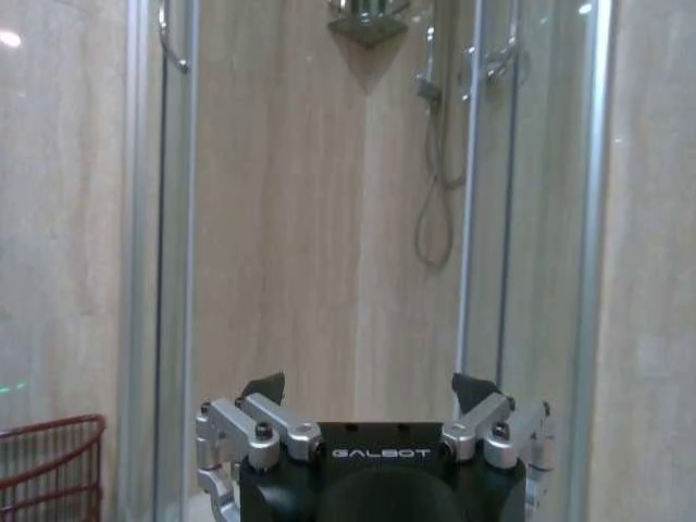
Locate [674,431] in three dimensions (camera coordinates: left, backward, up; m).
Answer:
(-0.652, -0.710, -0.252)

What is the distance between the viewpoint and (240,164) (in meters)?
1.168

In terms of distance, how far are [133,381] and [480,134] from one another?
0.951 metres

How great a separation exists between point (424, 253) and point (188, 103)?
2.653ft

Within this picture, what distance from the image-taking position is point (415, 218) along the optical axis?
1.243 m

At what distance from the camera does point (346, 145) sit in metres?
1.420

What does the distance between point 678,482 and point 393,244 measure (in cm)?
87.7

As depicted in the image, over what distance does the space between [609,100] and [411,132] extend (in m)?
0.609

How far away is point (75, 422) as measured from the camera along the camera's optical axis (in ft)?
3.010

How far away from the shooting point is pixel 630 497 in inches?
30.20

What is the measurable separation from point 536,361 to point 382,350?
56.5 centimetres

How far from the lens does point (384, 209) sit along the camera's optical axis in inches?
53.52

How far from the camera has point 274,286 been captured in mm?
1264

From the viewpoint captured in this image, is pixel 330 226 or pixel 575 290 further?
pixel 330 226

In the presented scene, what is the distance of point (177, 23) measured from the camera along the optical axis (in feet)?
2.118

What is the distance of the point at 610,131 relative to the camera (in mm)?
792

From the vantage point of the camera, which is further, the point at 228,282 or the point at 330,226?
the point at 330,226

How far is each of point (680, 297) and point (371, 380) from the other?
3.069 ft

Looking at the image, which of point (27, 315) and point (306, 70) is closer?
point (27, 315)

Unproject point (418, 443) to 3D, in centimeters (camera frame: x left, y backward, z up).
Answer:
(-2.5, -13.2, -5.0)

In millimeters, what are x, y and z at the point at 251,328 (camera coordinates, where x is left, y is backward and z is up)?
(342, -1215, -165)

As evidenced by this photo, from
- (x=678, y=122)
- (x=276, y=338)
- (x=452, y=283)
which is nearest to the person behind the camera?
(x=678, y=122)

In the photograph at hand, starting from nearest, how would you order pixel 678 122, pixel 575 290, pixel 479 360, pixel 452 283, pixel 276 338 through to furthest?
pixel 479 360, pixel 678 122, pixel 575 290, pixel 452 283, pixel 276 338
